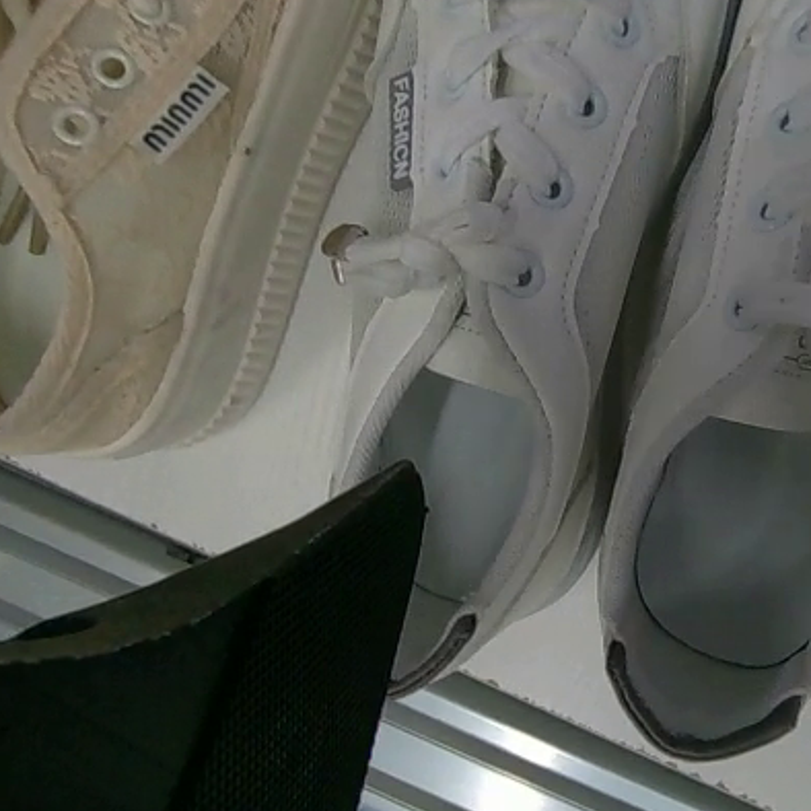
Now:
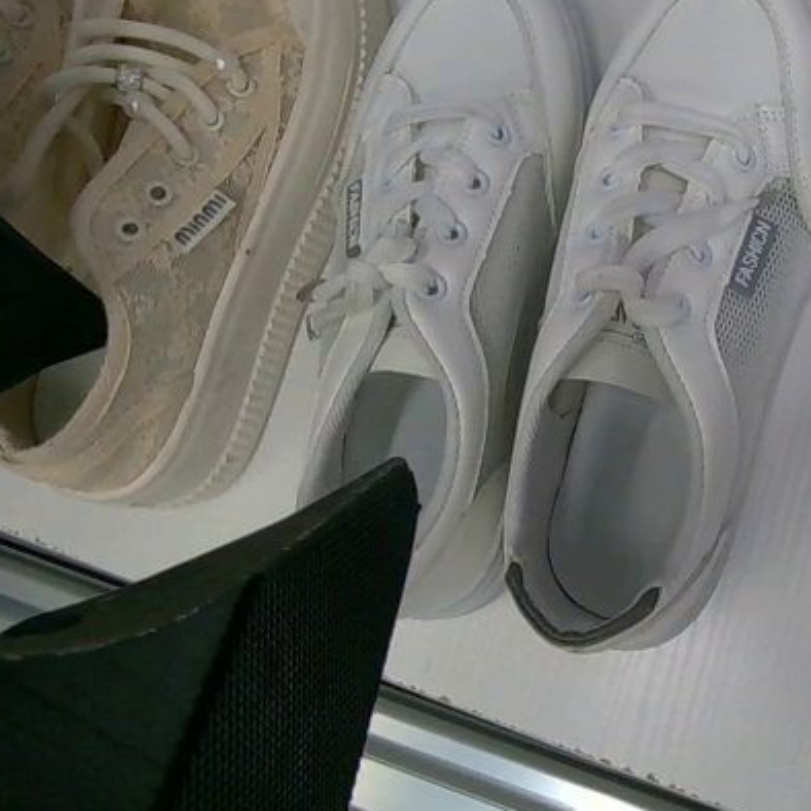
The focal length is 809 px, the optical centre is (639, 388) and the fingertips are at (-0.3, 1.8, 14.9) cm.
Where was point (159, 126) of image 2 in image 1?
out of view
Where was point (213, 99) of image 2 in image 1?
out of view
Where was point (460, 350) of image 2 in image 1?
[558, 365]
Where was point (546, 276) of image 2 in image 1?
[665, 224]
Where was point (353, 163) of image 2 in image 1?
[396, 36]
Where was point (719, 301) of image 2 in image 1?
out of view
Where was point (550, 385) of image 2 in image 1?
[684, 431]
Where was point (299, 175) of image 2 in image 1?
[316, 38]
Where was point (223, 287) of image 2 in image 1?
[215, 201]
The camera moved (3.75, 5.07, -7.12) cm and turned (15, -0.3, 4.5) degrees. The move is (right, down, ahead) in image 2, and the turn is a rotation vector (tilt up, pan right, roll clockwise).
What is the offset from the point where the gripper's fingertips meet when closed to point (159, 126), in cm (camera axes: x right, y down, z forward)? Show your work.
In image 1: out of view, so can't triangulate
Depth by eye: about 26.3 cm
Right of the camera: about -15.8 cm
Down from the camera: about -8.6 cm
From the fingertips = (right, down, depth) - fingertips = (-15.8, -8.6, 26.3) - (-0.3, 1.8, 14.9) = (-15.5, -10.4, 11.4) cm
Between the fingers? no
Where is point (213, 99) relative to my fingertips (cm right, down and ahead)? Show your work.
In image 1: out of view, so can't triangulate
Depth by eye: about 27.2 cm
Right of the camera: about -14.5 cm
Down from the camera: about -9.8 cm
From the fingertips = (right, down, depth) - fingertips = (-14.5, -9.8, 27.2) - (-0.3, 1.8, 14.9) = (-14.2, -11.6, 12.3) cm
Between the fingers? no
